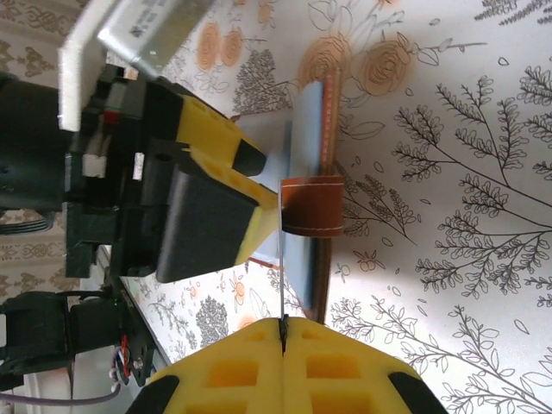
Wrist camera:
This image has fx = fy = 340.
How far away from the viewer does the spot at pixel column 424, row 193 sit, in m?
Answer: 0.149 m
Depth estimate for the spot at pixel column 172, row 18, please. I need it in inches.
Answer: 4.6 in
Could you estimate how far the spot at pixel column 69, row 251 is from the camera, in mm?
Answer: 131 mm
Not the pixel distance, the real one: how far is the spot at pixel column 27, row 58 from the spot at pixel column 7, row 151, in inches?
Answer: 22.7 in
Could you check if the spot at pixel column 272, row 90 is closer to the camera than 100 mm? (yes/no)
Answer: no
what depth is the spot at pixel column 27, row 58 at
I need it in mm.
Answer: 553 mm
